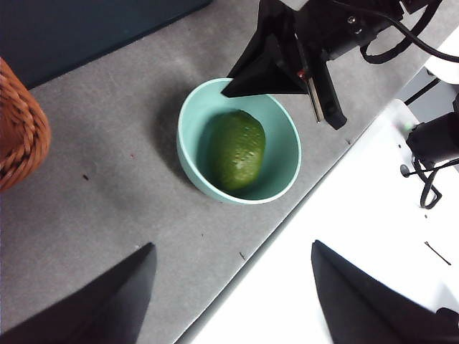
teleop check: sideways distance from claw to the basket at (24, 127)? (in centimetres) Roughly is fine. 13 cm to the left, approximately.
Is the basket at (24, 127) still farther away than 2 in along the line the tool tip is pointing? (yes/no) yes
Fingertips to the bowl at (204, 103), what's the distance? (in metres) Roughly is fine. My estimate: 0.21 m.
